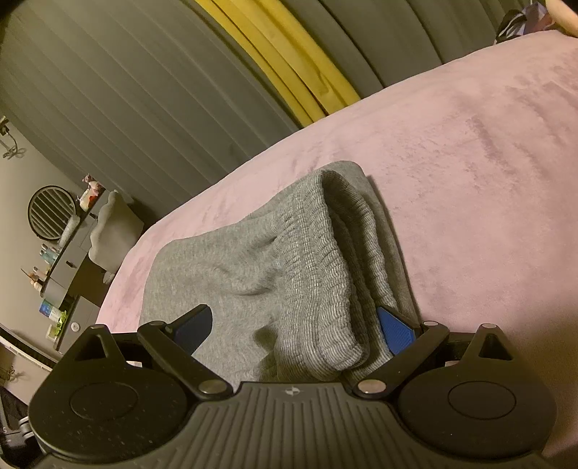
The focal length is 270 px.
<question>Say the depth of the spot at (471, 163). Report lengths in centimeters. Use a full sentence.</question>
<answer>From the lens, the spot at (471, 163) is about 19.6 cm away.</answer>
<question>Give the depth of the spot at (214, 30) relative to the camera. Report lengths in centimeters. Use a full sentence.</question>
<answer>The spot at (214, 30) sits 80.2 cm from the camera.</answer>
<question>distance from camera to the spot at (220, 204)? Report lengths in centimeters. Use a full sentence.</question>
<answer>In this image, the depth of the spot at (220, 204) is roughly 50.1 cm.</answer>
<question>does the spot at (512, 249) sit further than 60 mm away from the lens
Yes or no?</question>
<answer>yes</answer>
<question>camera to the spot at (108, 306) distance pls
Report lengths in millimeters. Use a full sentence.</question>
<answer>In this image, the depth of the spot at (108, 306) is roughly 622 mm.</answer>
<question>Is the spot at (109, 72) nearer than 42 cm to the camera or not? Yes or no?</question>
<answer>no</answer>
